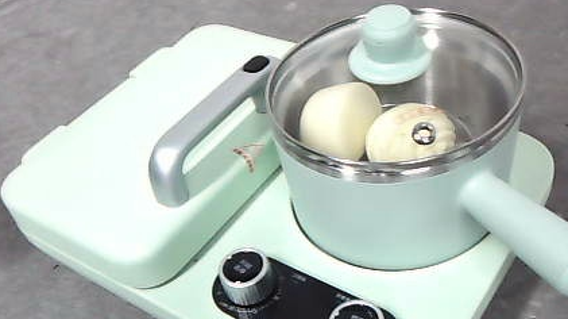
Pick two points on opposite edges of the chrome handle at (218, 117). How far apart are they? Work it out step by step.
Real size ≈ 12.9 cm
Edges: (154, 191), (271, 57)
Size in pixels = √((271 - 154)² + (191 - 57)²) = 178 px
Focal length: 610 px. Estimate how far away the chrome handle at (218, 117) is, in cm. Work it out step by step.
Distance from the camera = focal length × real size / size in pixels = 610 × 12.9 / 178 = 44.2 cm
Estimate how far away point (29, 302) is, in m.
0.488
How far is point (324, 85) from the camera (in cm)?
40.6
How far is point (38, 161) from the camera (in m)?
0.458
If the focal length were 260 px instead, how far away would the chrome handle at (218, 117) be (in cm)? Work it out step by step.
Distance from the camera = focal length × real size / size in pixels = 260 × 12.9 / 178 = 18.8 cm
